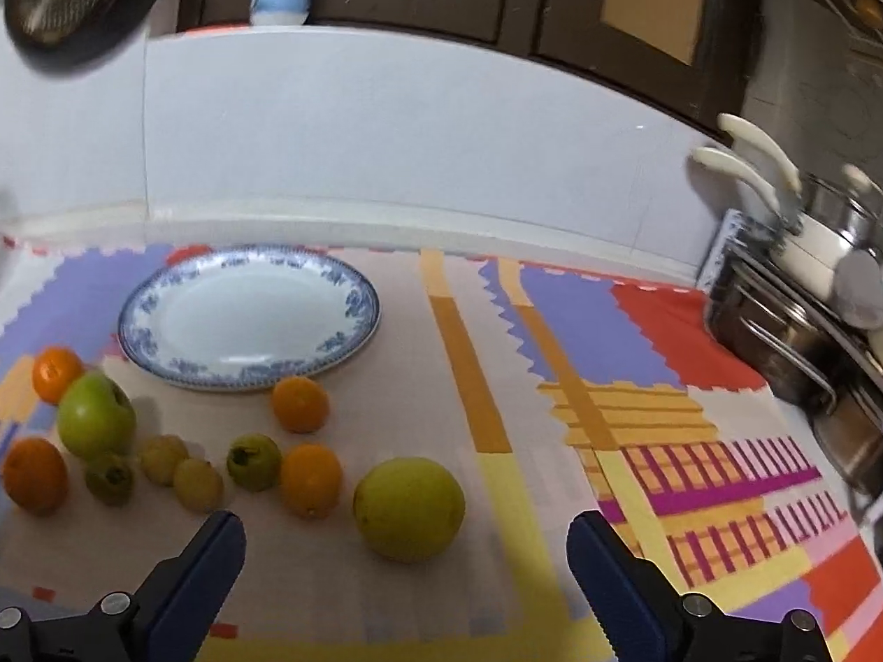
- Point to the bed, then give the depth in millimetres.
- Not visible.
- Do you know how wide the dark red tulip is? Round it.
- No dark red tulip visible.
- Locate a green apple with one point.
- (95, 414)
- How wide is the large yellow-green fruit, so I know how far to open the claw? Roughly is fine.
- Approximately 48 mm.
